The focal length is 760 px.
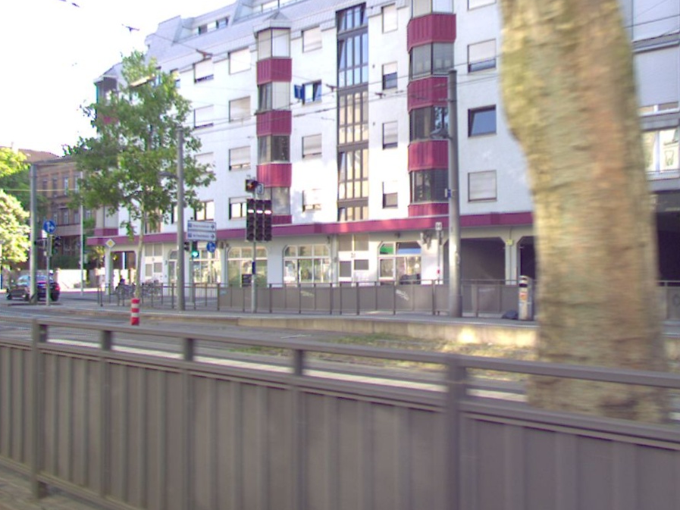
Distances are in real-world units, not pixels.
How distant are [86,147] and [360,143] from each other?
13.3m

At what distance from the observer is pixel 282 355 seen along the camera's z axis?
14373 mm

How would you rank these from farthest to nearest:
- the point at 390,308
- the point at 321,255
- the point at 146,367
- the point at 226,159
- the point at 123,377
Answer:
the point at 226,159
the point at 321,255
the point at 390,308
the point at 146,367
the point at 123,377

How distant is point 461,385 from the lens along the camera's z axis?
412 inches

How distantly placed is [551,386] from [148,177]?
836 inches

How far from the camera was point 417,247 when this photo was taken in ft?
114

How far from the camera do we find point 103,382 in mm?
9119

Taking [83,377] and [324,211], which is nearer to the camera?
[83,377]

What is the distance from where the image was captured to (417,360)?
1388 cm

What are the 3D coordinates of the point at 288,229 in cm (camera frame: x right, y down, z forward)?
(-270, -130, 4057)

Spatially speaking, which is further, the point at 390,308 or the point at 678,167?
the point at 678,167

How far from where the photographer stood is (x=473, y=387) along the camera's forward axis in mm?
10255

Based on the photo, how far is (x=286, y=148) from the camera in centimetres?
4366

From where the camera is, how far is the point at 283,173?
133 ft

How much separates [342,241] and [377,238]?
8.03 ft

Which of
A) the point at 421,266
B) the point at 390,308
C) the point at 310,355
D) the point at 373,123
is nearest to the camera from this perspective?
the point at 310,355

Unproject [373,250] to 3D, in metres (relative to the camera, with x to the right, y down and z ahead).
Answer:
(1.63, -0.23, 36.48)

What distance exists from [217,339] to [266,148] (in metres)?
23.6

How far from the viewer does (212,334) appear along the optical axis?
20.6 metres

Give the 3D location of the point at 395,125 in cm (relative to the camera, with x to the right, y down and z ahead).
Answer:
(266, -598, 3578)

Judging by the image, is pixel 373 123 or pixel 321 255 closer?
pixel 373 123

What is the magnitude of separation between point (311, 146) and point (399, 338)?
2414 cm

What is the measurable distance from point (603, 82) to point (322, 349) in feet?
38.2
